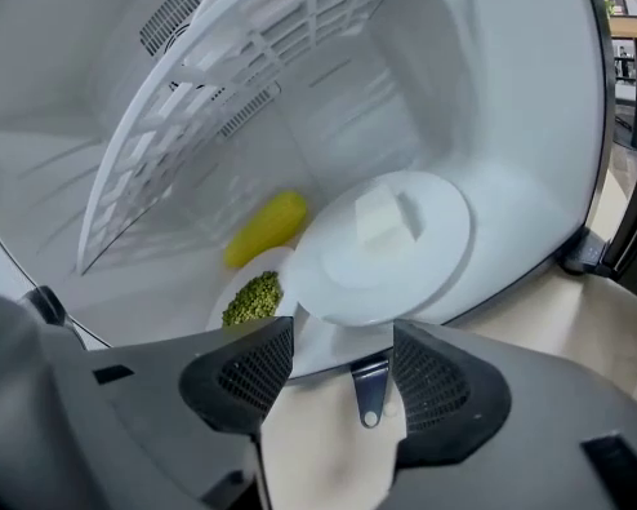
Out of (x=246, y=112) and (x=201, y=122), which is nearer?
(x=201, y=122)

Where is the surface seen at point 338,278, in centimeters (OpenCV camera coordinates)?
(1.5, 1.8, 15.1)

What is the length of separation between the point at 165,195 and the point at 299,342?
0.28m

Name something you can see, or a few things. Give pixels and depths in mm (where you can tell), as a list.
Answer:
- fridge [506, 94]
- plate [381, 242]: 129 mm

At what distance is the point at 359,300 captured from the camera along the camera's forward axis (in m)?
0.13

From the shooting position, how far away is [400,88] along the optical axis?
0.16m

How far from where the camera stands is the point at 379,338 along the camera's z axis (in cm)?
11.6

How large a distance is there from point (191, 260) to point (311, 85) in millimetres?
276

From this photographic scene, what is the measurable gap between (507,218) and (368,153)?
0.18m

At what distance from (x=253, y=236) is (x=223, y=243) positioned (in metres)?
0.08

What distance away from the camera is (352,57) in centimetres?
14.5

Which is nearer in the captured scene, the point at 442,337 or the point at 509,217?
the point at 442,337

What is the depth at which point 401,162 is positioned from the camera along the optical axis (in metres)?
0.22

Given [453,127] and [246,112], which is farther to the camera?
[246,112]

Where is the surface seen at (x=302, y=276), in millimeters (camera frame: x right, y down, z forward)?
(-14, 19, 170)

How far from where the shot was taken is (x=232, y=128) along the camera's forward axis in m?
0.20

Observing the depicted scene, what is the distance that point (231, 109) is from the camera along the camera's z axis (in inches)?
5.86

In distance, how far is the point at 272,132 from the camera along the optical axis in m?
0.20
